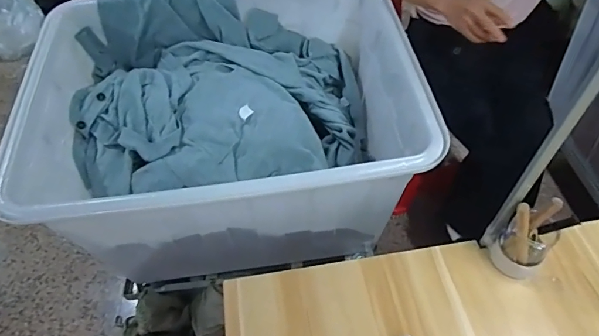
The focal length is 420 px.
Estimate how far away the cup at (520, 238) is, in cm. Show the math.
Edge pixels: (556, 196), (502, 273)
Real span ≈ 16.1 cm
Apparent span = √((556 - 502)² + (273 - 196)²) = 94 px
Depth = focal length · real span / apparent span = 420 · 16.1 / 94 = 71.9 cm
